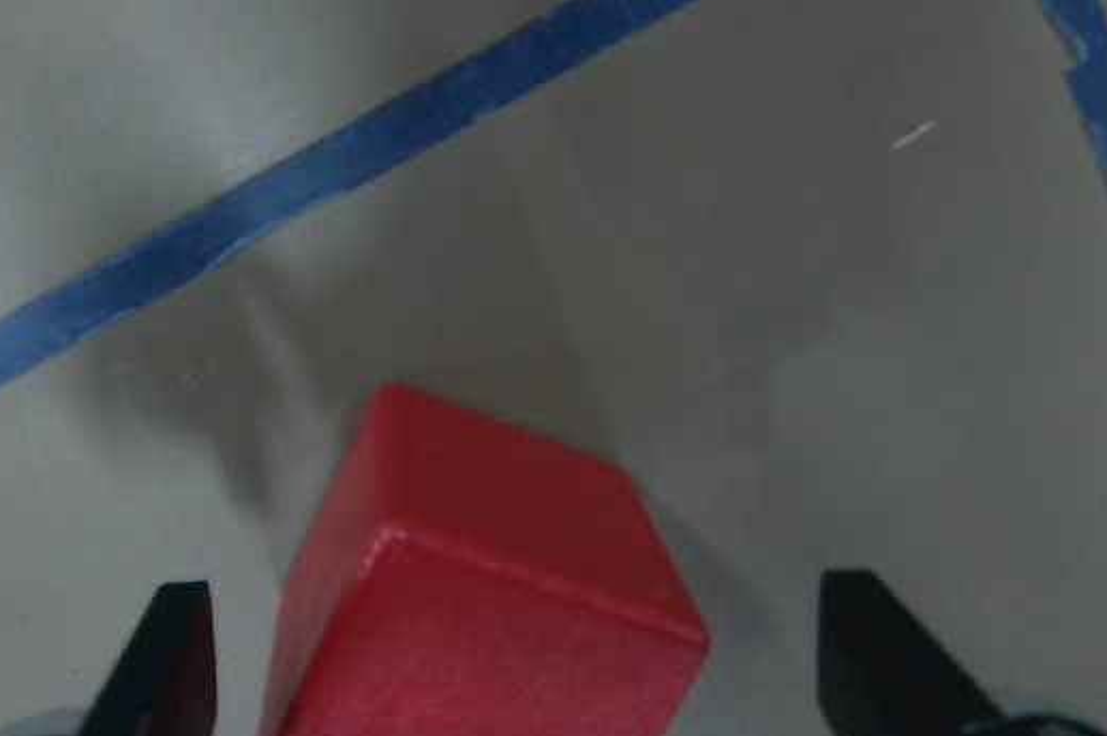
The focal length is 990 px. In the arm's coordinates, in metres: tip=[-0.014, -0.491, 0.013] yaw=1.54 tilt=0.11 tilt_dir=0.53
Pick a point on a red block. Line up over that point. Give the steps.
Red block: at (484, 600)
Going straight down, the gripper lands at: (508, 597)
Gap right in the picture ≈ -0.007 m
Gap up in the picture ≈ 0.017 m
Picture right, in the arm's axes = (cos(yaw), sin(yaw)) = (cos(1.54), sin(1.54)) = (0.031, 1.000)
Picture up, in the arm's axes = (-sin(yaw), cos(yaw)) = (-1.000, 0.031)
Move = gap right × picture right + gap up × picture up = -0.007 × (0.031, 1.000) + 0.017 × (-1.000, 0.031) = (-0.017, -0.006) m
Target = tip + move = (-0.014, -0.491) + (-0.017, -0.006) = (-0.031, -0.497) m
Length of the move = √((-0.017)² + (-0.006)²) = 0.018 m
Already lined up (within 0.02 m)? 0.018 < 0.02, so yes
